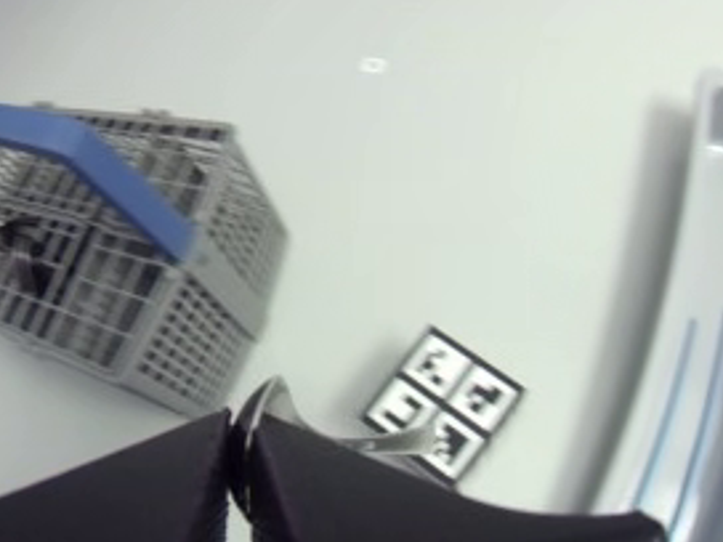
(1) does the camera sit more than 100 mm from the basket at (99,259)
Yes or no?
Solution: yes
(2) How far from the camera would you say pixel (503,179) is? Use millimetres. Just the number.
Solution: 403
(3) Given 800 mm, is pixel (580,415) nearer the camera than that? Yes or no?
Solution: yes
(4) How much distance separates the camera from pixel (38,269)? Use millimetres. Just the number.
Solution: 290
